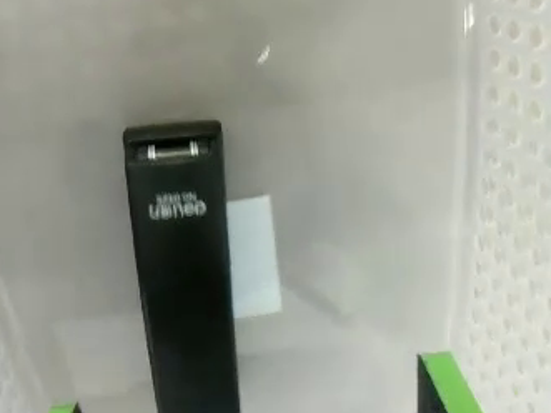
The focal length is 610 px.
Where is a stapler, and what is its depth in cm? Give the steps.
Pixel: (187, 295)
Endpoints: (142, 302), (231, 296)
Span in the image = sqrt((231 - 142)**2 + (302 - 296)**2) = 89 px
Physical span ~ 2.7 cm
Depth = focal length * physical span / span in the image = 610 * 2.7 / 89 = 18.5 cm
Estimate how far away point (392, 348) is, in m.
0.255
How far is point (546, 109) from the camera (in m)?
0.167
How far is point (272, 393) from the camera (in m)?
0.257
